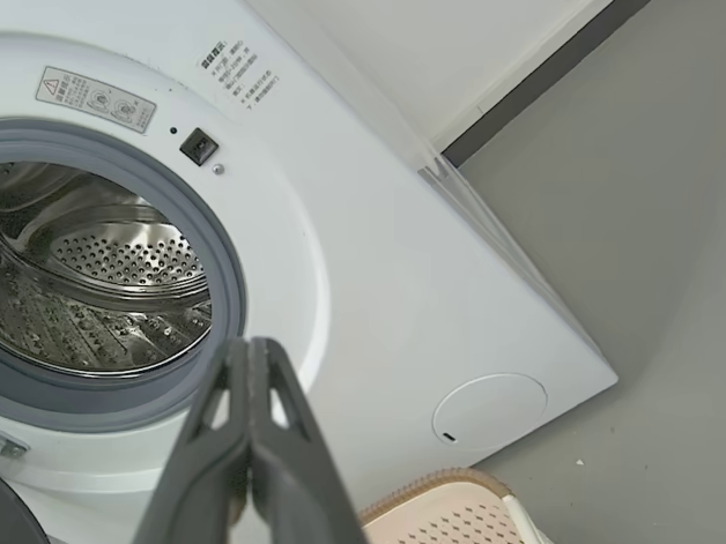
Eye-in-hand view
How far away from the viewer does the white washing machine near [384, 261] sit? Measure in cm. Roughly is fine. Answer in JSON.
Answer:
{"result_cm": 49}
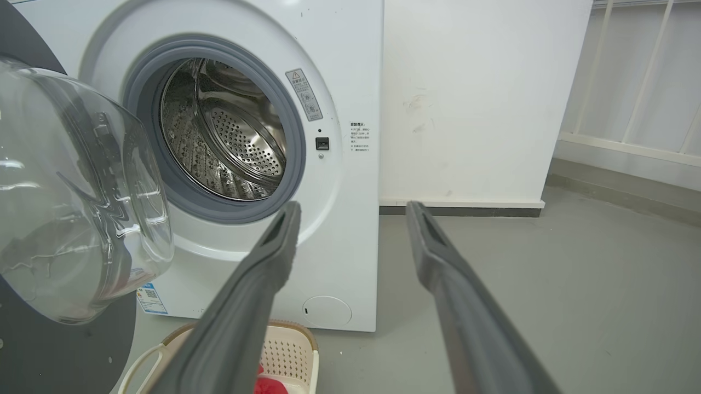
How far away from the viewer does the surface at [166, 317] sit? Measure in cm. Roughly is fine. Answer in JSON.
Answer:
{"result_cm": 73}
